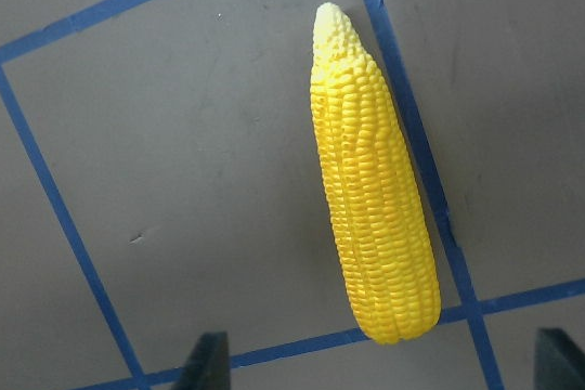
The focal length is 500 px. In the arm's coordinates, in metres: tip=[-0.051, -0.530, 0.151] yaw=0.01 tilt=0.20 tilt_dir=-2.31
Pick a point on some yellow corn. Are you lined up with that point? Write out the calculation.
Yellow corn: at (377, 222)
Going straight down, the gripper lands at: (388, 227)
Gap right in the picture: about -0.005 m
Gap up in the picture: about 0.002 m
Picture right, in the arm's axes = (cos(yaw), sin(yaw)) = (cos(0.01), sin(0.01)) = (1.000, 0.010)
Picture up, in the arm's axes = (-sin(yaw), cos(yaw)) = (-0.010, 1.000)
Move = gap right * picture right + gap up * picture up = -0.005 * (1.000, 0.010) + 0.002 * (-0.010, 1.000) = (-0.005, 0.002) m
Target = tip + move = (-0.051, -0.530) + (-0.005, 0.002) = (-0.056, -0.528) m
Length of the move = sqrt((-0.005)^2 + 0.002^2) = 0.005 m
Lined up (within 0.02 m)? 0.005 < 0.02, so yes
